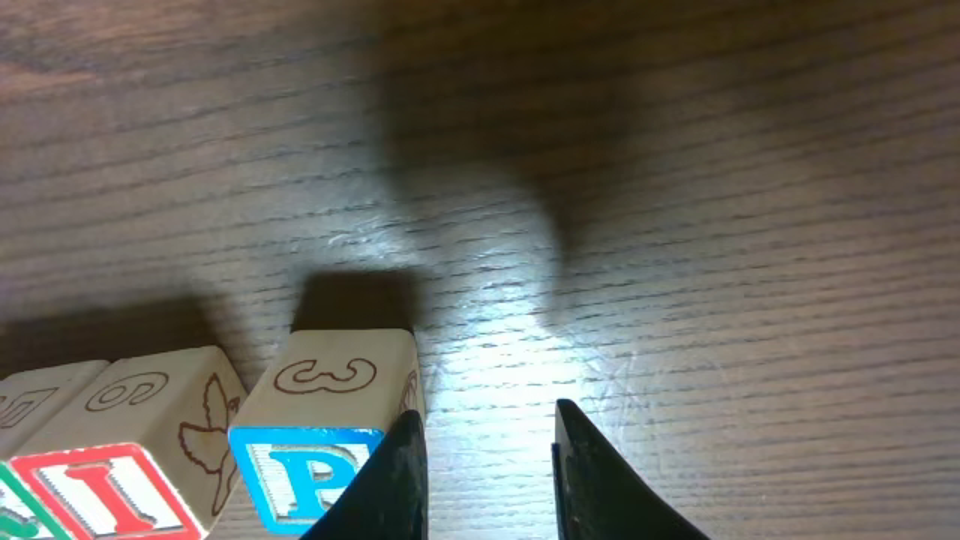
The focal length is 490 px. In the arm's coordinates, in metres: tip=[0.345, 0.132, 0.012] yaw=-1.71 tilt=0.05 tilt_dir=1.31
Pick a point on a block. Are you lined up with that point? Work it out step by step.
Block: at (332, 395)
Where the gripper would land: (480, 374)
Gap right in the image: about -0.028 m
Gap up in the image: about 0.009 m (measured in the arm's xy plane; from this camera angle, the point appears below the landing spot)
Image right, in the arm's axes = (cos(yaw), sin(yaw)) = (cos(-1.71), sin(-1.71)) = (-0.139, -0.990)
Image up, in the arm's axes = (-sin(yaw), cos(yaw)) = (0.990, -0.139)
Move = gap right * image right + gap up * image up = -0.028 * (-0.139, -0.990) + 0.009 * (0.990, -0.139) = (0.013, 0.026) m
Goal = tip + move = (0.345, 0.132) + (0.013, 0.026) = (0.358, 0.158) m
Distance to move = sqrt(0.013^2 + 0.026^2) = 0.029 m
Lined up (within 0.02 m)? 0.029 >= 0.02, so no
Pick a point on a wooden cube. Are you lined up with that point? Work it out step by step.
Wooden cube: at (38, 390)
Where the gripper would land: (480, 374)
Gap right in the image: about -0.102 m
Gap up in the image: about -0.001 m
Image right, in the arm's axes = (cos(yaw), sin(yaw)) = (cos(-1.71), sin(-1.71)) = (-0.139, -0.990)
Image up, in the arm's axes = (-sin(yaw), cos(yaw)) = (0.990, -0.139)
Move = gap right * image right + gap up * image up = -0.102 * (-0.139, -0.990) + (-0.001) * (0.990, -0.139) = (0.013, 0.101) m
Goal = tip + move = (0.345, 0.132) + (0.013, 0.101) = (0.358, 0.233) m
Distance to move = sqrt(0.013^2 + 0.101^2) = 0.102 m
Lined up (within 0.02 m)? 0.102 >= 0.02, so no
